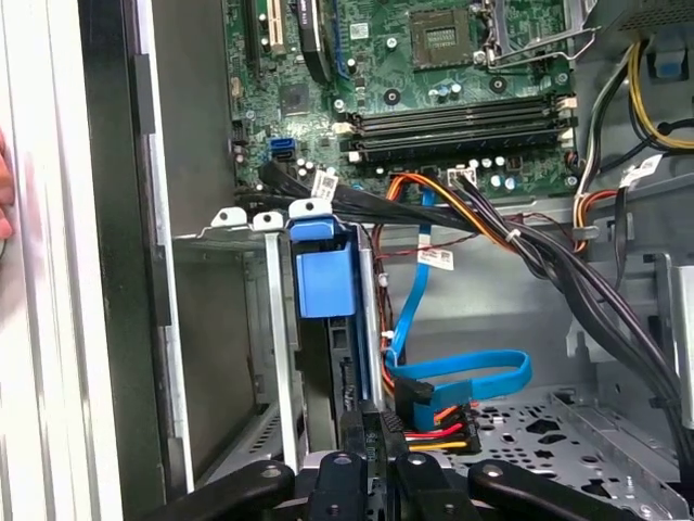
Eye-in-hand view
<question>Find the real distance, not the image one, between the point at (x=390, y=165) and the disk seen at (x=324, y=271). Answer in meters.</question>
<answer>Close to 0.157 meters.</answer>
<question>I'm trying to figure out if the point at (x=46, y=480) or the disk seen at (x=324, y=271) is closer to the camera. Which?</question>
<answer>The disk seen at (x=324, y=271), I think.</answer>
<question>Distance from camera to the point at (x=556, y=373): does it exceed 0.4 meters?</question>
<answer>no</answer>
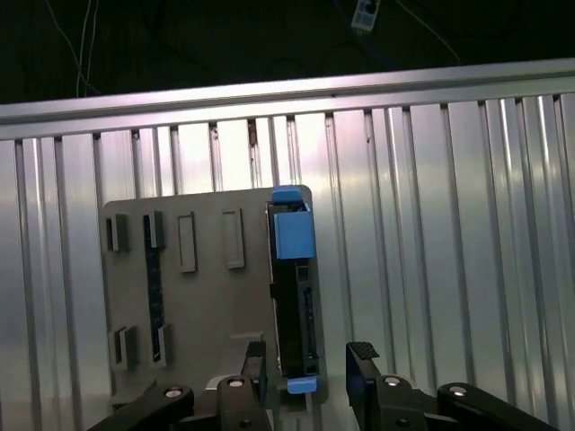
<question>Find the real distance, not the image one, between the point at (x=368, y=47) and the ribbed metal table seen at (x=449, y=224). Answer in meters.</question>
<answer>Close to 1.047 meters.</answer>
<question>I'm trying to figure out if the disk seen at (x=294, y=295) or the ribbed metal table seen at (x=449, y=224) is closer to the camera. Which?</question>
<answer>The disk, I think.</answer>
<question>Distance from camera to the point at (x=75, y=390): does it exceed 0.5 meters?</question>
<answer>no</answer>
